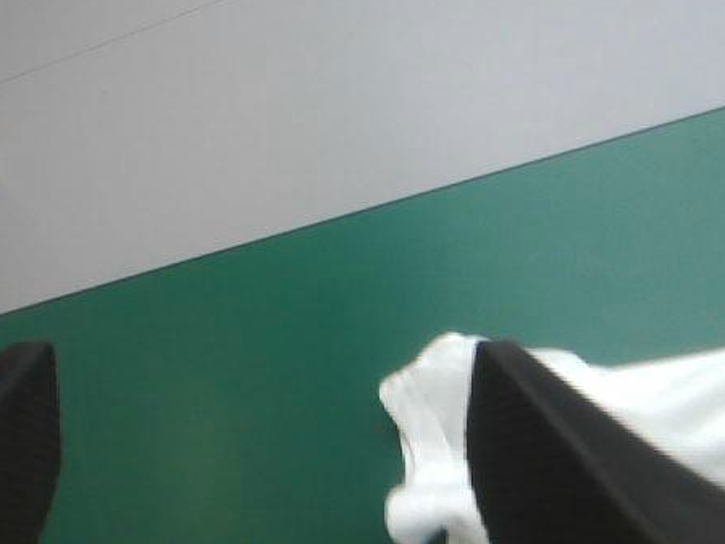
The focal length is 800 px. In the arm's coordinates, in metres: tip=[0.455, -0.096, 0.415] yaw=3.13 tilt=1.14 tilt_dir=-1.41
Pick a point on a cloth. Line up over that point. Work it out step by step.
Cloth: at (706, 407)
Spot straight below the gripper: below the image
Offset right in the image ≈ 0.110 m
Offset up in the image ≈ 0.122 m
Image right, in the arm's axes = (cos(yaw), sin(yaw)) = (cos(3.13), sin(3.13)) = (-1.000, 0.012)
Image up, in the arm's axes = (-sin(yaw), cos(yaw)) = (-0.012, -1.000)
Move = offset right × image right + offset up × image up = 0.110 × (-1.000, 0.012) + 0.122 × (-0.012, -1.000) = (-0.111, -0.121) m
Target = tip + move = (0.455, -0.096) + (-0.111, -0.121) = (0.344, -0.217) m
Length of the move = √((-0.111)² + (-0.121)²) = 0.164 m
Already lined up (within 0.02 m)? 0.164 ≥ 0.02, so no
